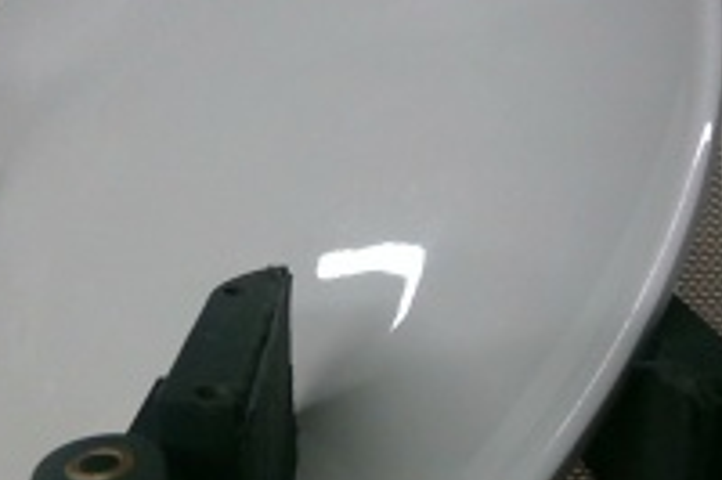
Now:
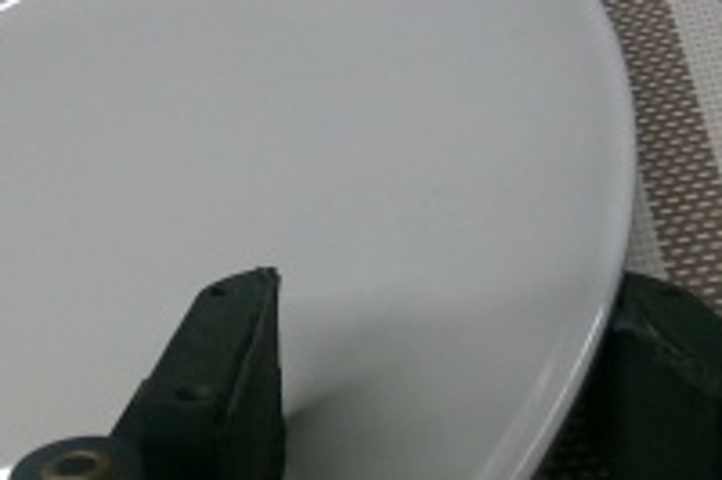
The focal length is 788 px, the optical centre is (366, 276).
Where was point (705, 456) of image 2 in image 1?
on the gripper
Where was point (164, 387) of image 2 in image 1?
on the gripper
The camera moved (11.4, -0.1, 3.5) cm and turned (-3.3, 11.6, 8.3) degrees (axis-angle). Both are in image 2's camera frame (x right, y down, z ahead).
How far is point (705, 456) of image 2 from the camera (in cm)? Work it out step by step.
In image 1: it moves with the camera, so can't triangulate
Depth ≈ 6.8 cm
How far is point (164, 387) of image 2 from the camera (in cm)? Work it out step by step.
In image 1: it moves with the camera, so can't triangulate
Depth ≈ 7.1 cm
